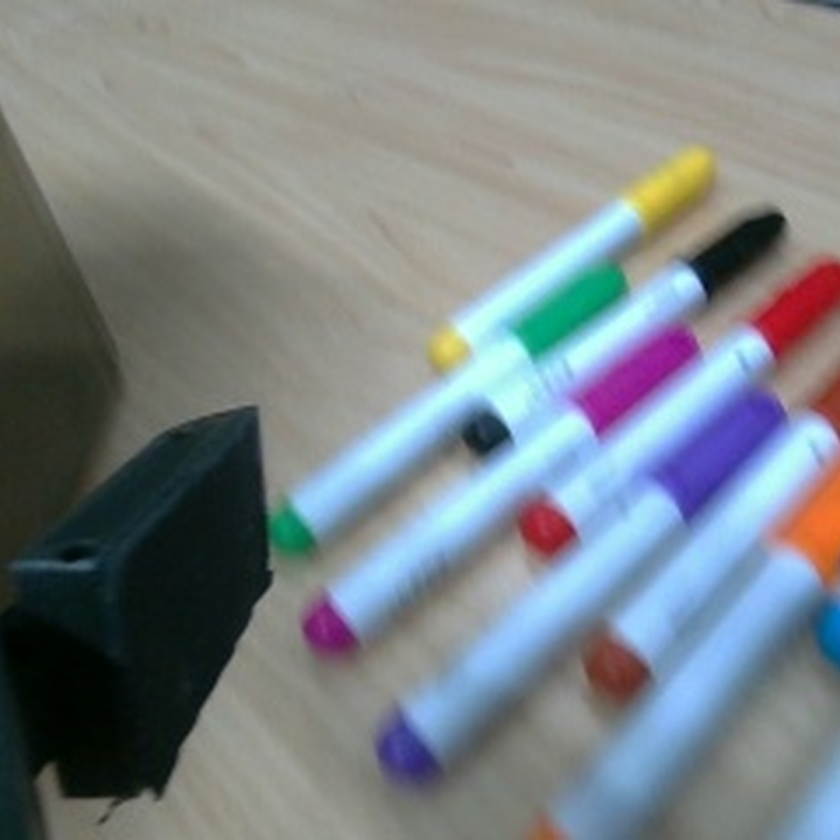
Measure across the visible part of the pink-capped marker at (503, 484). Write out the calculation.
Actual size ≈ 13.3 cm
Opposite edges: (312, 643), (687, 333)
Apparent size = √((687 - 312)² + (643 - 333)²) = 487 px
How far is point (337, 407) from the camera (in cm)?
23.5
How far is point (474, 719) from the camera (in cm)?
16.2
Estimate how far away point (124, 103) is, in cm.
37.5
